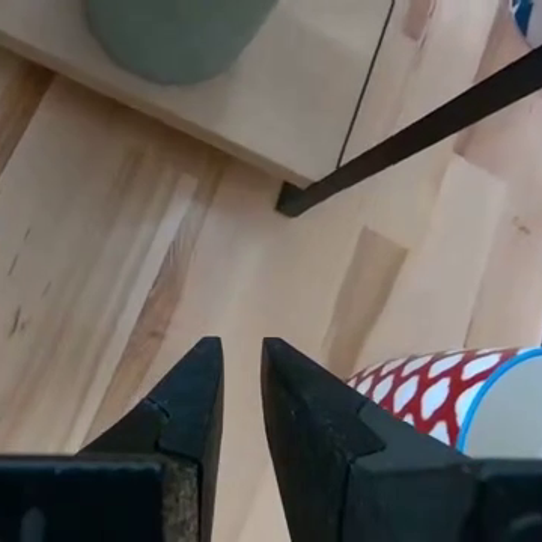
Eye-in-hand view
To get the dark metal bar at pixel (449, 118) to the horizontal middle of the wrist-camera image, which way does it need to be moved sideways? left
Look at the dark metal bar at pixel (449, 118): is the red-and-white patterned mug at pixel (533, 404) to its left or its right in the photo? right
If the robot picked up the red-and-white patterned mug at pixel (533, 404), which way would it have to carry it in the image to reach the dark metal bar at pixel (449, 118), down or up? up
